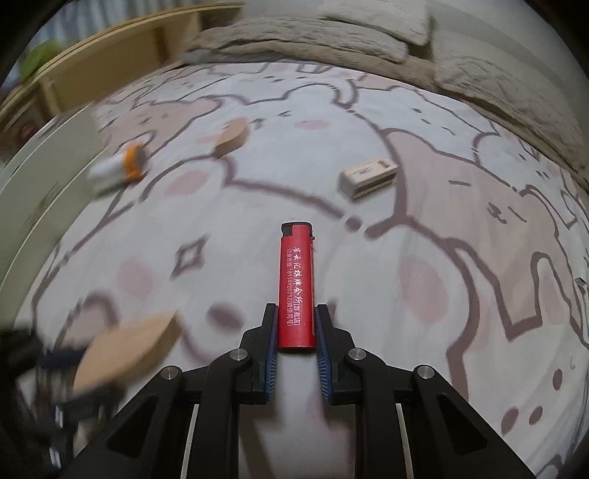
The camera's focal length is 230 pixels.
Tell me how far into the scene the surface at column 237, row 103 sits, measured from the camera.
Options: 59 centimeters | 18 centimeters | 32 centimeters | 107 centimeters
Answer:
32 centimeters
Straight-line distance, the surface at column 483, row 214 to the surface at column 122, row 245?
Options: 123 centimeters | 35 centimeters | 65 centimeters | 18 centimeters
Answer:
35 centimeters
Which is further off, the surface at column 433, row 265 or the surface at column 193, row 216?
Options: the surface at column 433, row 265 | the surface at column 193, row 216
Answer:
the surface at column 193, row 216
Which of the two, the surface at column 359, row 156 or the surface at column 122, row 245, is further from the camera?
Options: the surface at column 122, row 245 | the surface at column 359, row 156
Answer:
the surface at column 359, row 156
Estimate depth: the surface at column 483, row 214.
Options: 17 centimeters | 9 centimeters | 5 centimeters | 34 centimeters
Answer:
17 centimeters
